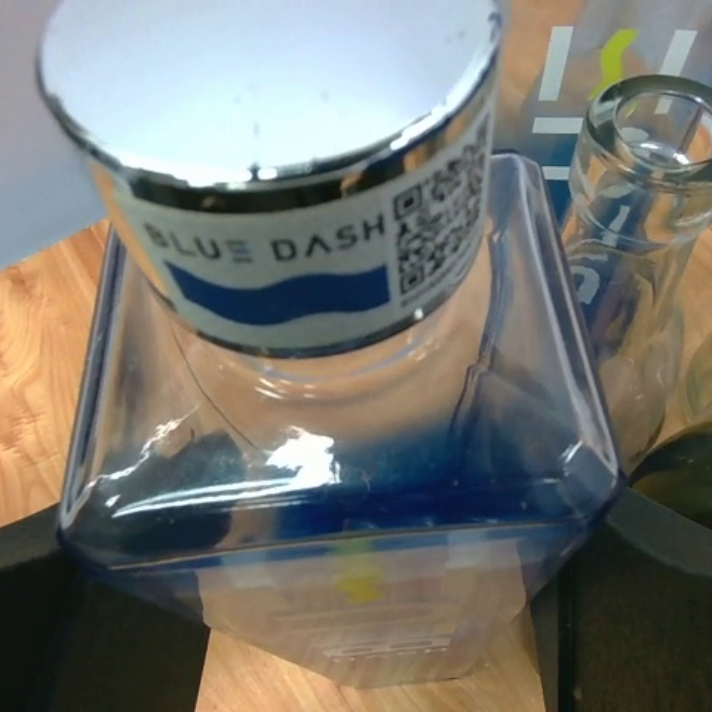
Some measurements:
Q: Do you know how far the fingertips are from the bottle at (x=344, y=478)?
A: I estimate 3.0 in.
